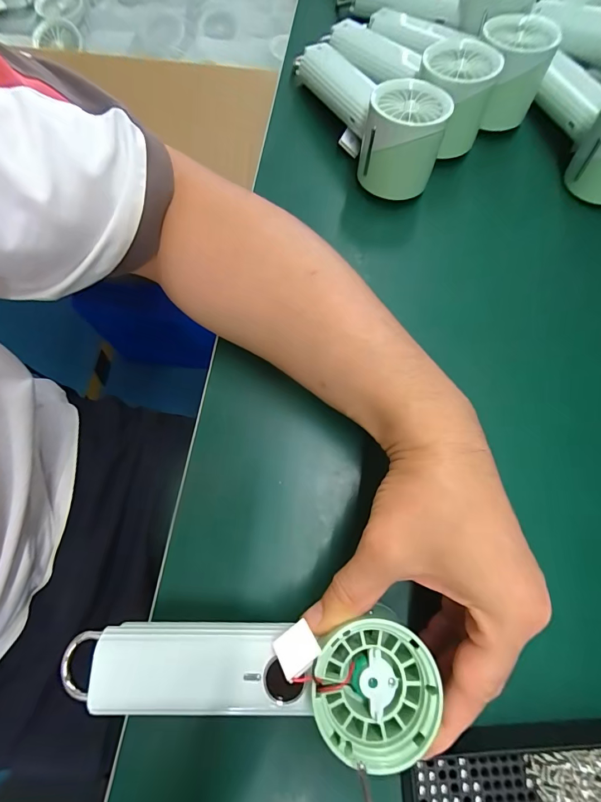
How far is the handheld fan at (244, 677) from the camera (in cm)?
18.9
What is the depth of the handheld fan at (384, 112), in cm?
31.4
